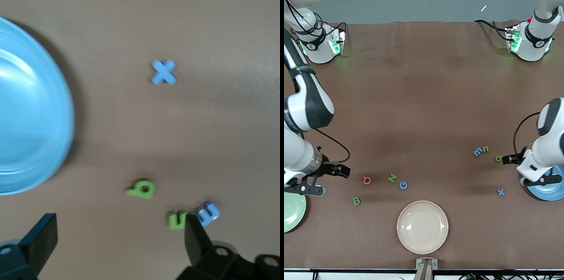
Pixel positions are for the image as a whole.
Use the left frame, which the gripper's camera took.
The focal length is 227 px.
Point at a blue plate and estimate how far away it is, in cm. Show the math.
Pixel: (5, 105)
Opposite edges: (10, 22), (10, 193)
Apparent size = 193 − 22 = 171 px
Real size ≈ 18.4 cm
Depth = focal length × real size / apparent size = 227 × 18.4 / 171 = 24.4 cm
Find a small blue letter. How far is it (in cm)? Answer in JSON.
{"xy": [207, 213], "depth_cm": 29.8}
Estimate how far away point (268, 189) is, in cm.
29.4
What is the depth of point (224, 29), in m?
0.236
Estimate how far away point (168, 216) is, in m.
0.301
